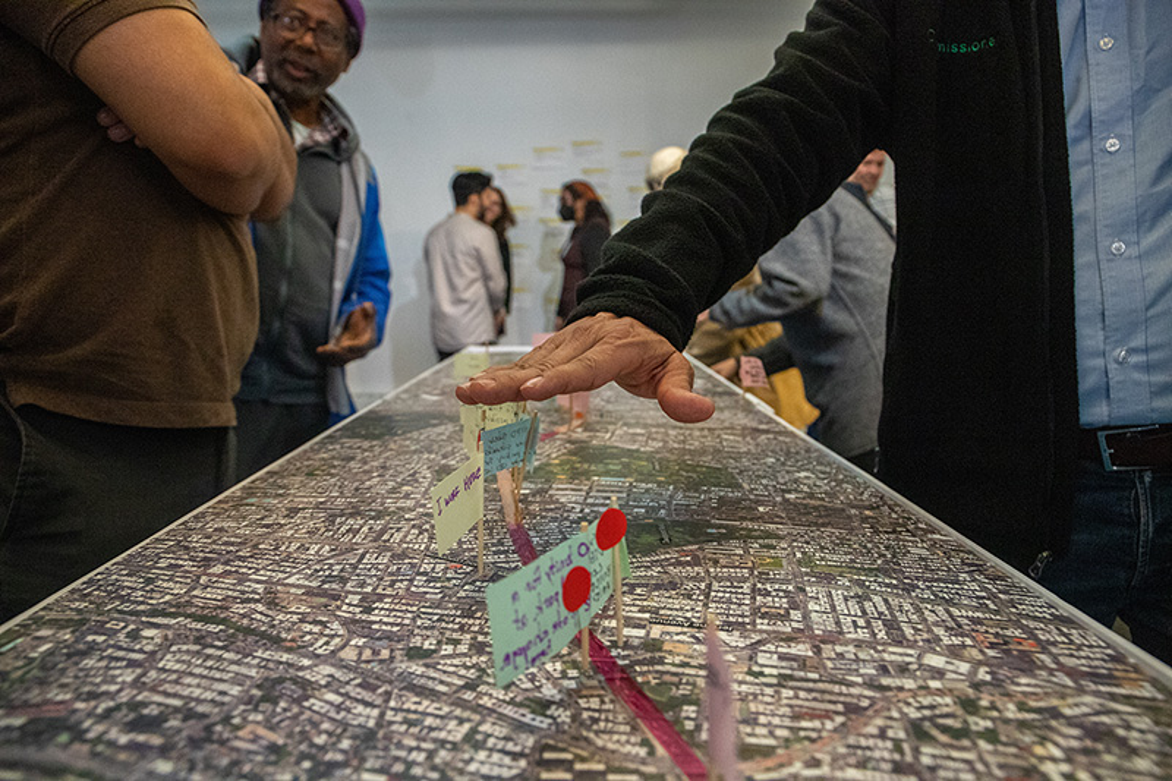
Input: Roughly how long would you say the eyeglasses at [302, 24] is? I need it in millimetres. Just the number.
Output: 134
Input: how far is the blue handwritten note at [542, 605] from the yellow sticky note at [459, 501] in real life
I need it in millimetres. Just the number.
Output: 165
